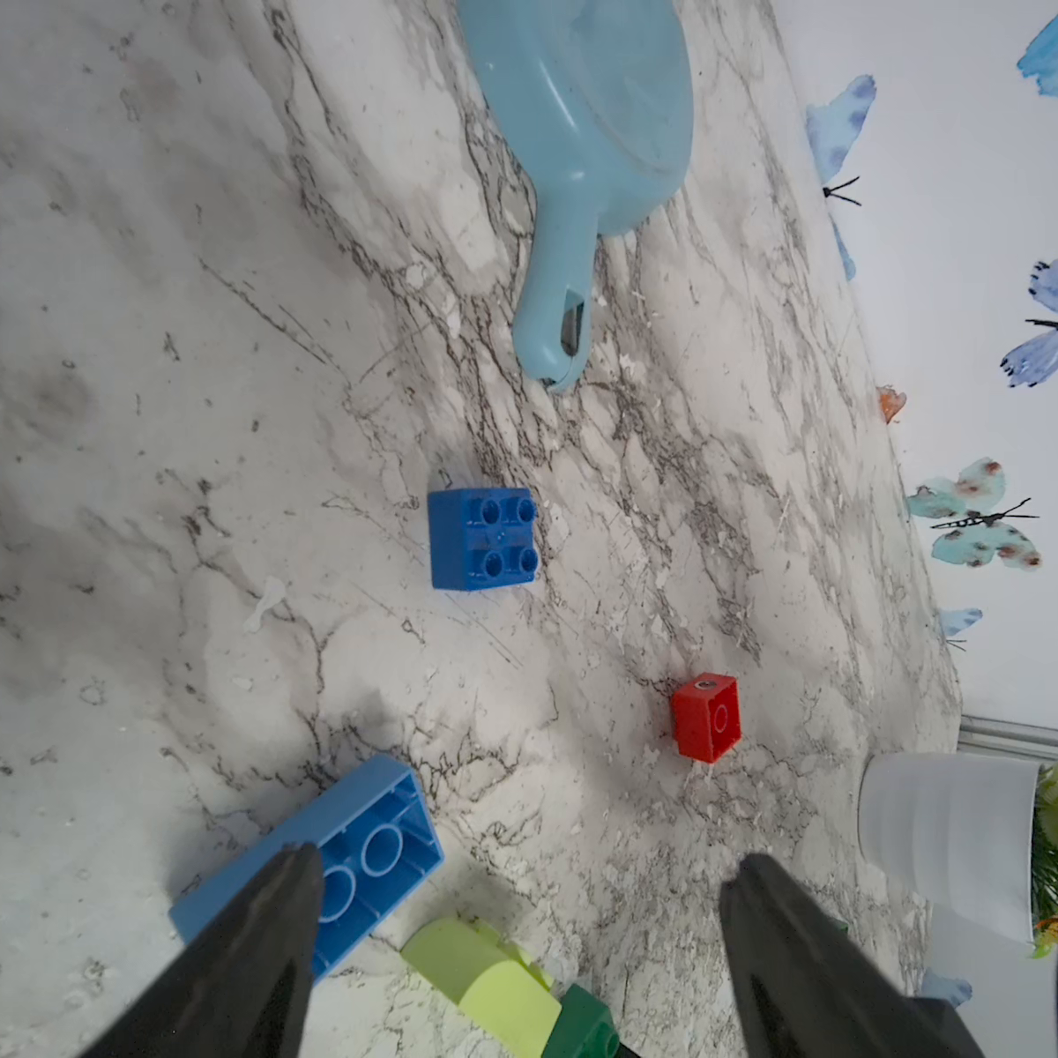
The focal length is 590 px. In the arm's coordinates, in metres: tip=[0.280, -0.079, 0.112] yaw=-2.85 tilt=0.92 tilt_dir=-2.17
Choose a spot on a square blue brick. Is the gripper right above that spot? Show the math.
Square blue brick: pixel (483, 553)
Where the gripper would land: (262, 748)
Offset right in the picture: about 0.059 m
Offset up in the picture: about 0.051 m
Picture right, in the arm's axes = (cos(yaw), sin(yaw)) = (cos(-2.85), sin(-2.85)) = (-0.958, -0.287)
Picture up, in the arm's axes = (-sin(yaw), cos(yaw)) = (0.287, -0.958)
Move = offset right * picture right + offset up * picture up = 0.059 * (-0.958, -0.287) + 0.051 * (0.287, -0.958) = (-0.042, -0.066) m
New position = tip + move = (0.280, -0.079) + (-0.042, -0.066) = (0.238, -0.145) m
Length of the move = sqrt((-0.042)^2 + (-0.066)^2) = 0.078 m
Lined up (within 0.02 m)? 0.078 >= 0.02, so no
